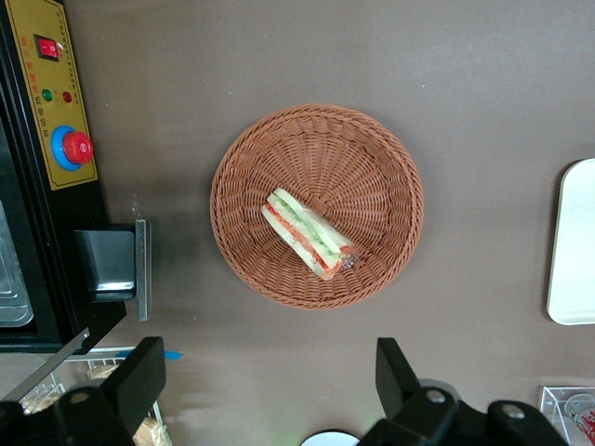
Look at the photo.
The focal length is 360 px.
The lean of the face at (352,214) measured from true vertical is 86°.
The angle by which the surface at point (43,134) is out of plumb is 4°.
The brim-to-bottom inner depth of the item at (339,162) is 4.3 centimeters.
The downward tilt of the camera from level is 71°.
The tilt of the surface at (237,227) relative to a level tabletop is 58°.
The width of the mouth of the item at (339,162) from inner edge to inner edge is 27.5 centimeters.
